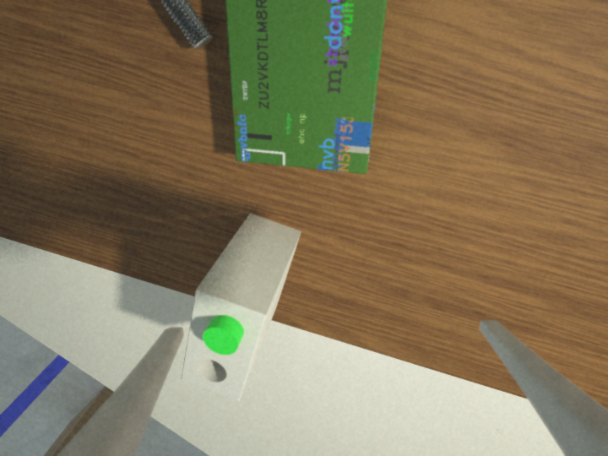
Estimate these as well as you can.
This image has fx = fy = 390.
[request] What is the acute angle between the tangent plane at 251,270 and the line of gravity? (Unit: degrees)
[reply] 0 degrees.
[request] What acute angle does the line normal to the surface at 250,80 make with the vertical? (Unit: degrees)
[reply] 0 degrees.
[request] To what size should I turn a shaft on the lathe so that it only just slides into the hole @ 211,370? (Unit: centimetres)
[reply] 2cm.
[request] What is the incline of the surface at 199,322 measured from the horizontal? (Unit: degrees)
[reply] 0 degrees.
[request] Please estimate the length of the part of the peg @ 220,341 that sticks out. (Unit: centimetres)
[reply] 1cm.
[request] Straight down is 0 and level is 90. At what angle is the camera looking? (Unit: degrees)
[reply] 32 degrees.
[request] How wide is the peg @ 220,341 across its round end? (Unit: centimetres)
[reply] 2cm.
